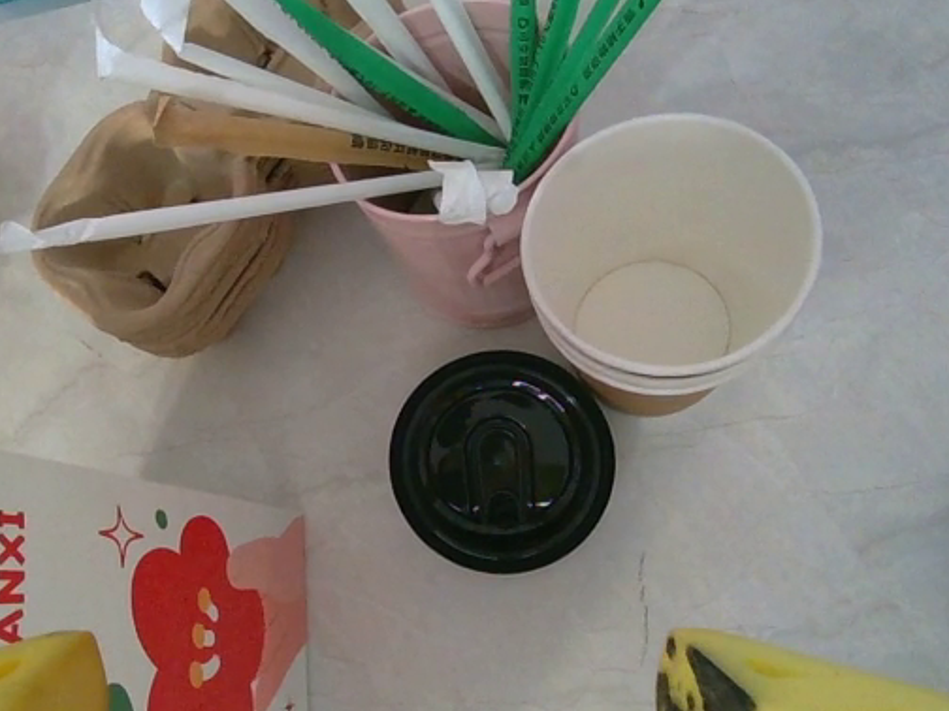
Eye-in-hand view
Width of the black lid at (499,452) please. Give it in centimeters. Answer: It's about 9.0 cm across.
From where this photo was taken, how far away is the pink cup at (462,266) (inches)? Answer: Its depth is about 11.5 in.
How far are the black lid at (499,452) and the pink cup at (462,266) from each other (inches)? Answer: I get 3.2 in.
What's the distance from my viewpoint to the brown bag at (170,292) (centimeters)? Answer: 32.5 cm.
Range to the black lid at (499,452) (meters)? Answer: Looks like 0.315 m.
